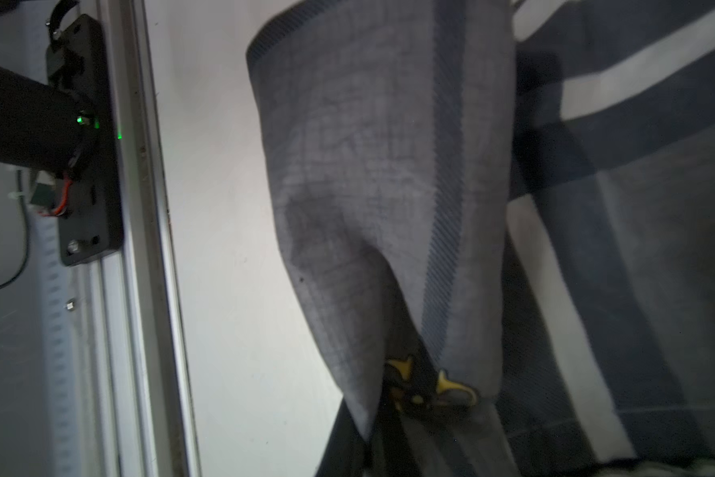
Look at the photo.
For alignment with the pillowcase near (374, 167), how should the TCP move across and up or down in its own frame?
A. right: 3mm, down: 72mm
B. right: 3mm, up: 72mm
B
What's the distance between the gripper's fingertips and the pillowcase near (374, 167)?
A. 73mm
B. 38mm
A
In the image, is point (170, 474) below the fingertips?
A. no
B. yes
B
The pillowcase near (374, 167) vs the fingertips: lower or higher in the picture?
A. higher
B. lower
A
